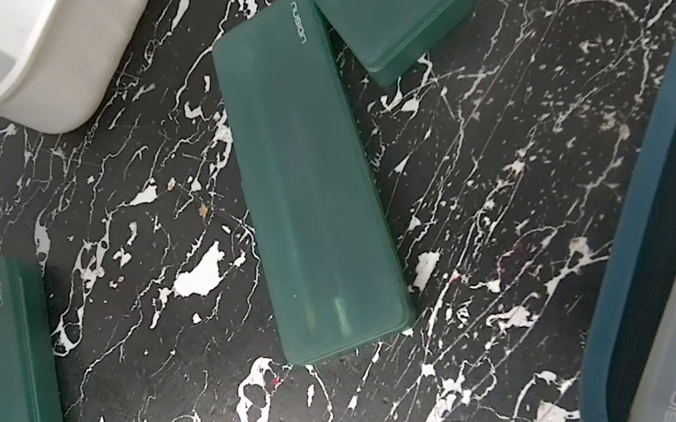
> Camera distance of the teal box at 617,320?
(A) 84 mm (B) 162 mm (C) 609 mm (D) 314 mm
B
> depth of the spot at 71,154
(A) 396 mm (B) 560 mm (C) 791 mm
A
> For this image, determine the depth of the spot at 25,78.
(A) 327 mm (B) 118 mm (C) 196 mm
A
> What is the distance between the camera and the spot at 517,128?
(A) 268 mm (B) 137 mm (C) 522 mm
A
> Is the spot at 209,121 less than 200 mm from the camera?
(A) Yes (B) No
B
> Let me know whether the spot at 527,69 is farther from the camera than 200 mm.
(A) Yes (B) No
A
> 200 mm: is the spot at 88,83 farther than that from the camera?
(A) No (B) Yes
B
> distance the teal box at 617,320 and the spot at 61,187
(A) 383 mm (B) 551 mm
A
